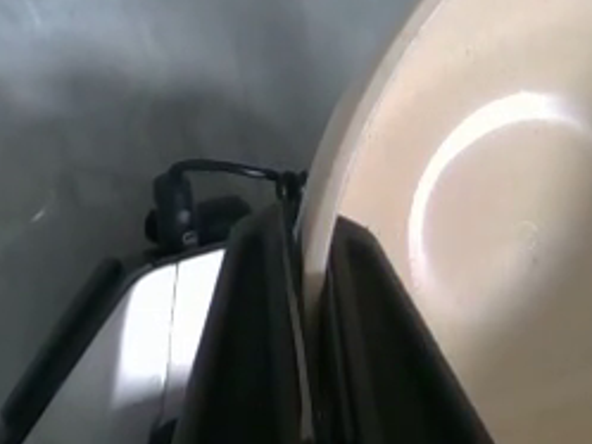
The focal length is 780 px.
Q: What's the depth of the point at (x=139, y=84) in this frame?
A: Around 65.3cm.
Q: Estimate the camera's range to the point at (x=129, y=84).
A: Around 65.0cm.
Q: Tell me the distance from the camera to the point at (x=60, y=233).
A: Around 64.2cm.
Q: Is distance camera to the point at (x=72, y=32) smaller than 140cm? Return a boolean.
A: True
